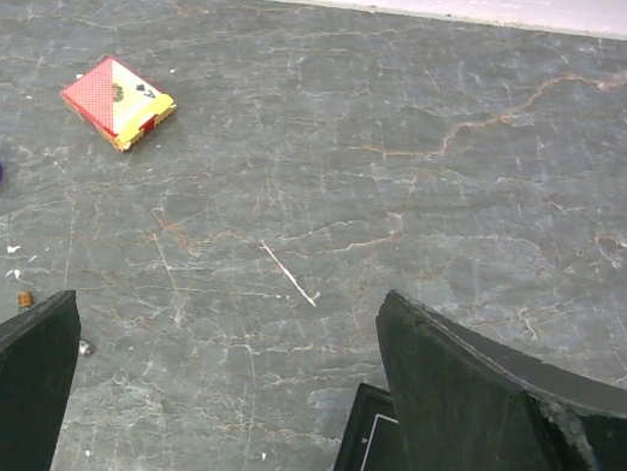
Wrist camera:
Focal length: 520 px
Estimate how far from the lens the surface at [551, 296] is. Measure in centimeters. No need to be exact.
39
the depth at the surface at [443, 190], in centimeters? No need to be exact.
44
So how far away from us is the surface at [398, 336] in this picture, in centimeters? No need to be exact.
13
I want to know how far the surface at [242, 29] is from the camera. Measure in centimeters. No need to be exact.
54
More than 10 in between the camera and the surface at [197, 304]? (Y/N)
Y
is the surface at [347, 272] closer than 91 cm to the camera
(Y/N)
Y
